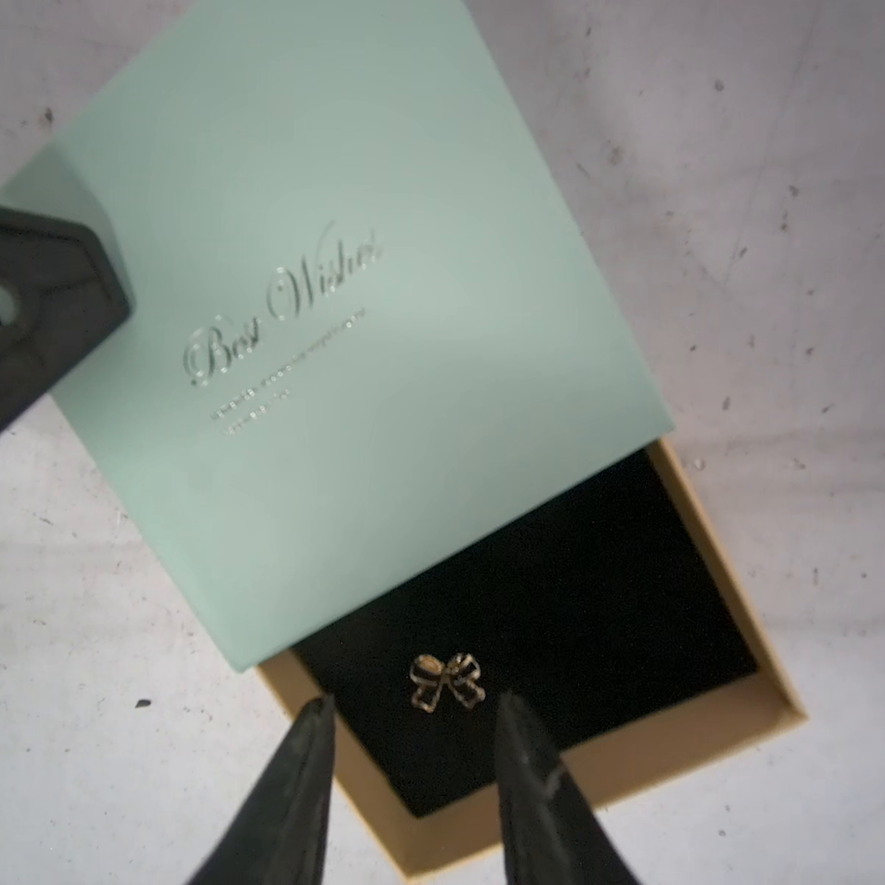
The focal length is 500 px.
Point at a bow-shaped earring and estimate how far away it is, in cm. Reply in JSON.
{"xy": [433, 674], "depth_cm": 12.9}
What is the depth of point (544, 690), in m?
0.12
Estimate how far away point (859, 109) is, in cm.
9.9
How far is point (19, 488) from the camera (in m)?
0.14
